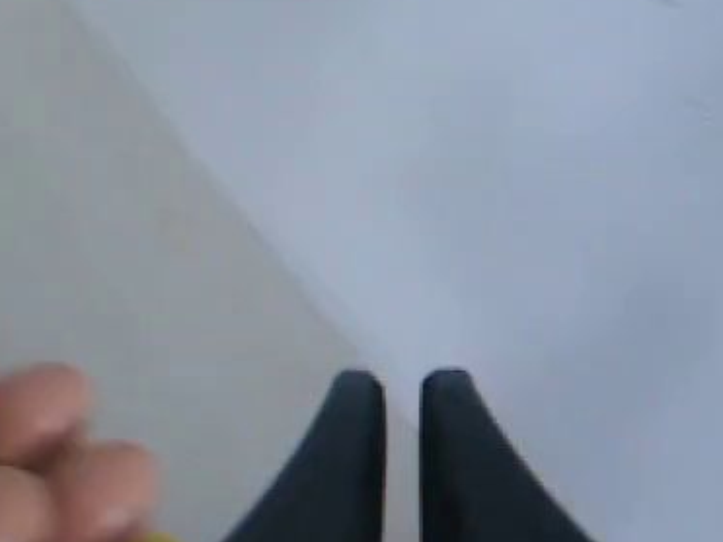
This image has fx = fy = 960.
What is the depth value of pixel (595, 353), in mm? 568mm
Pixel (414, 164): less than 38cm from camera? no
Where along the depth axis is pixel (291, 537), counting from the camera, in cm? 8.3cm
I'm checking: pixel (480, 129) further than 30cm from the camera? yes
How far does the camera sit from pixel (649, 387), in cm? 55.3cm
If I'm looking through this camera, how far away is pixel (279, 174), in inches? 27.4in
